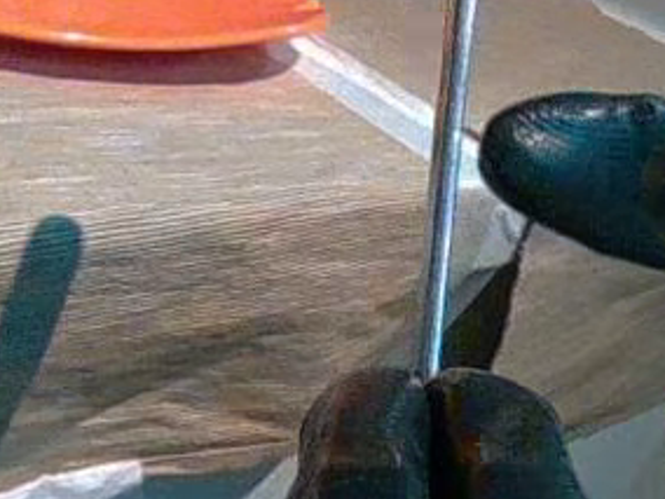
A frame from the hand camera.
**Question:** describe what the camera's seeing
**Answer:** A thin metal rod stands upright between dark gripper fingers over a brownish lined surface, with part of an orange rounded object at the top left.

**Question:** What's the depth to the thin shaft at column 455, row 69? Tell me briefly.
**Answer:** 10.8 cm or so.

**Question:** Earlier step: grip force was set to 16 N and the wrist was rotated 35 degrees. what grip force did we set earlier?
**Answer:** 16 N

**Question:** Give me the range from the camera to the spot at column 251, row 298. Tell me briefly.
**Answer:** Around 25.6 cm.

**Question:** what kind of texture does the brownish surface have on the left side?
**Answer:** Fine, roughly parallel lines

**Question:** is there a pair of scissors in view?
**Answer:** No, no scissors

